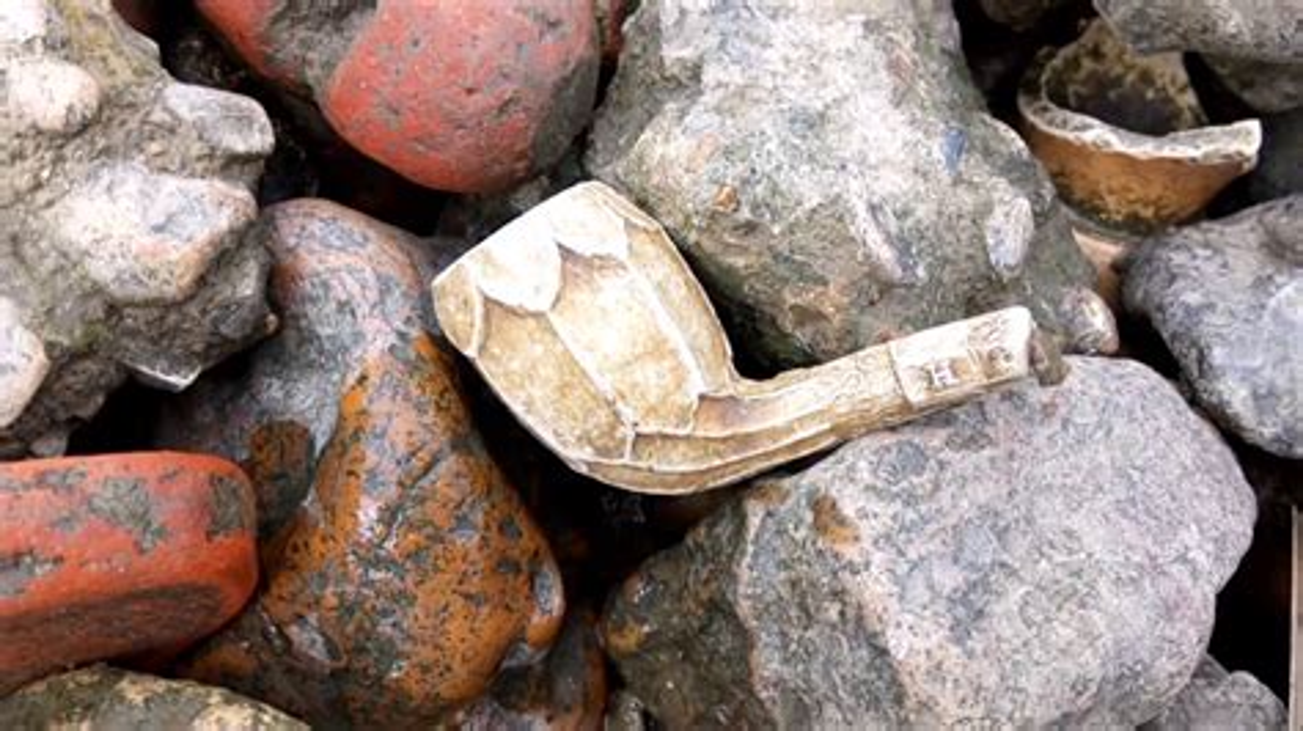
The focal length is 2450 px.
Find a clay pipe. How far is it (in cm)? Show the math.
Pixel: (669, 353)
Endpoints: (438, 309), (1059, 375)
Apparent size = √((1059 - 438)² + (375 - 309)²) = 624 px
Real size ≈ 7.3 cm
Distance = focal length · real size / apparent size = 2450 · 7.3 / 624 = 28.7 cm
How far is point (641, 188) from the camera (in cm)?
29.7
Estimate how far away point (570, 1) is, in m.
0.292
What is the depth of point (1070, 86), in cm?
34.0
